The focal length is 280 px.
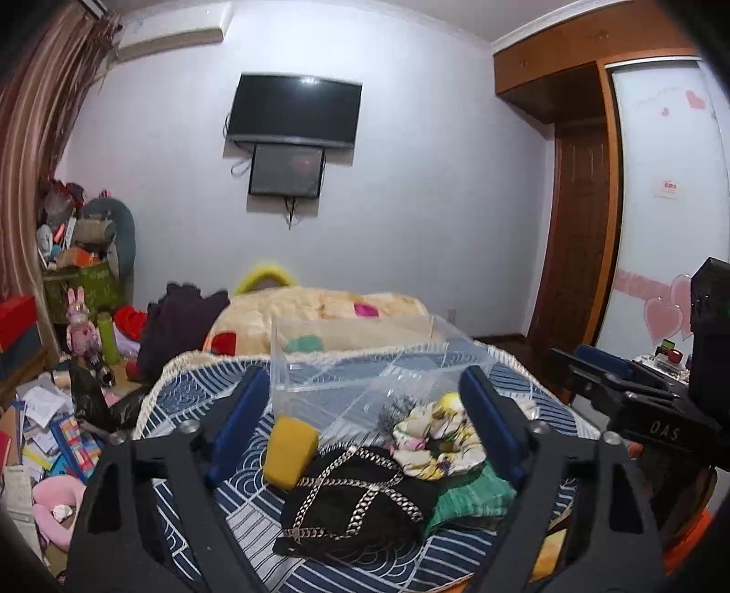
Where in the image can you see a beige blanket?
(320, 315)

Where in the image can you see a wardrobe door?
(666, 228)

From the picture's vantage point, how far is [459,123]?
1615 mm

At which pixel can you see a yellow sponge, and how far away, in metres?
(291, 445), 0.212 metres

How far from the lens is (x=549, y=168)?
189.8 cm

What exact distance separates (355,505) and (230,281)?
5.290ft

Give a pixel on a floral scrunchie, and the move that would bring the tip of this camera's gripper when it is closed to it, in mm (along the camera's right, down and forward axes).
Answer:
(434, 443), offset (61, 97, 88)

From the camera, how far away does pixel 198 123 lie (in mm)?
1191

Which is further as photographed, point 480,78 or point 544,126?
point 544,126

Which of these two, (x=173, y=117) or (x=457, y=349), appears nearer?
(x=457, y=349)

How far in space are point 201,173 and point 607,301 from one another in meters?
2.284

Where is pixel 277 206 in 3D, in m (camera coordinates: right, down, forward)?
(-0.503, -0.504, 1.486)

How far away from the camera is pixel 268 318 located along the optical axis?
2.518 ft

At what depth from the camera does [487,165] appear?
1.764m

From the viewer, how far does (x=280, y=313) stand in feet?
2.606

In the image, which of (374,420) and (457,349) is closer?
(374,420)

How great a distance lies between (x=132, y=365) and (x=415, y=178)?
5.750 feet

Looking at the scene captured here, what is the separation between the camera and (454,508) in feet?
0.527

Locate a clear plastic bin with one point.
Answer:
[365, 361]

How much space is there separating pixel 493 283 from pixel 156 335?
7.108 ft

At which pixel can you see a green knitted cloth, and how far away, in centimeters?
(470, 495), 17.1 centimeters

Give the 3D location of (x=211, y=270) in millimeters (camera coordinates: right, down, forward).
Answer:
(-913, -146, 1474)

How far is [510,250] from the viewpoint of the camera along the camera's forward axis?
6.638ft
